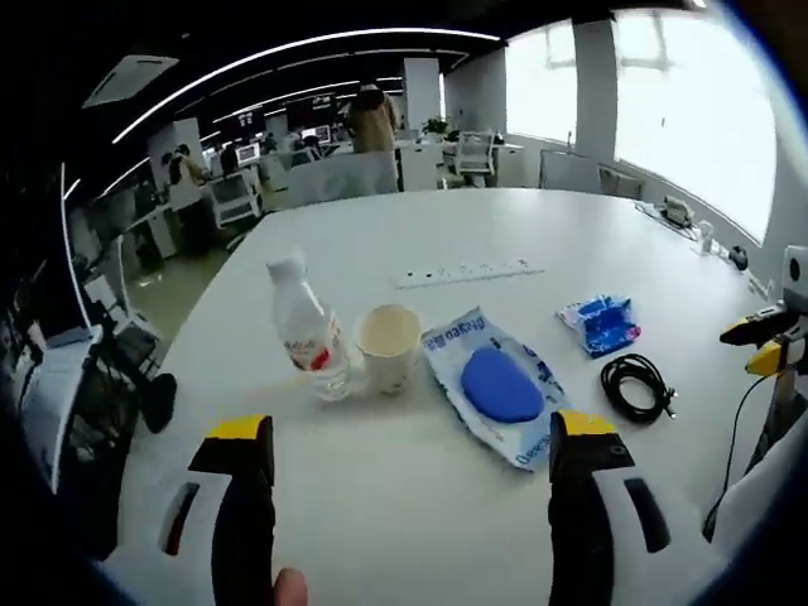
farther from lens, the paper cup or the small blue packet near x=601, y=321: The small blue packet.
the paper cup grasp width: 5.6 cm.
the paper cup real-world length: 9.6 cm.
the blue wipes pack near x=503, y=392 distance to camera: 27.0 cm.
